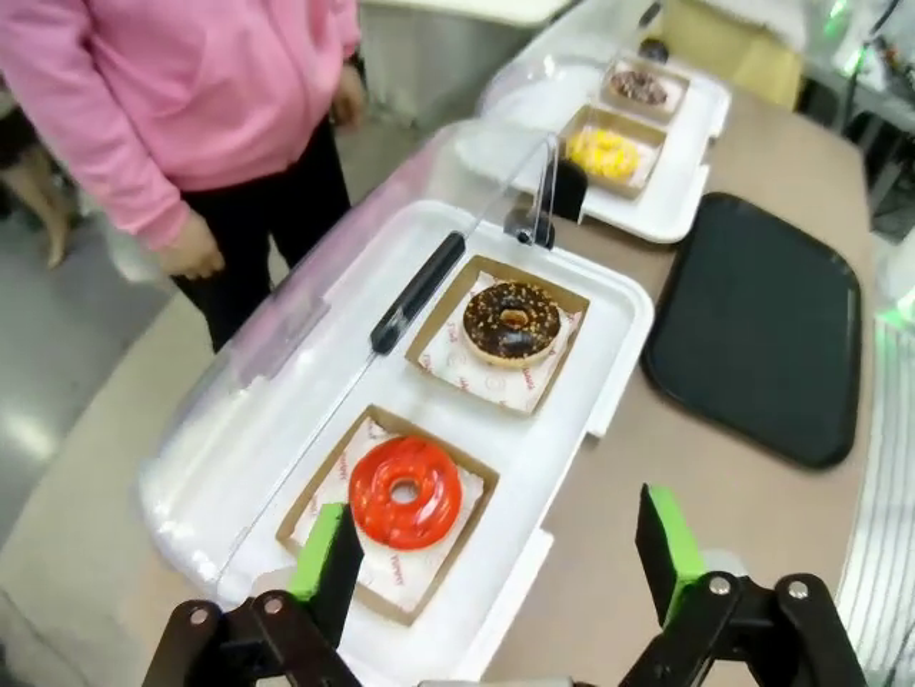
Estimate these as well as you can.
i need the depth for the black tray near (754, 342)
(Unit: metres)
0.511 metres
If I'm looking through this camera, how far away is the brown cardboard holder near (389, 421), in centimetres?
44.7 centimetres
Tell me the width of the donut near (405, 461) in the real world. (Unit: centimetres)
9.1 centimetres
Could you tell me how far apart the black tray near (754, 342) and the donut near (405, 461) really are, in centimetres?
39.7 centimetres
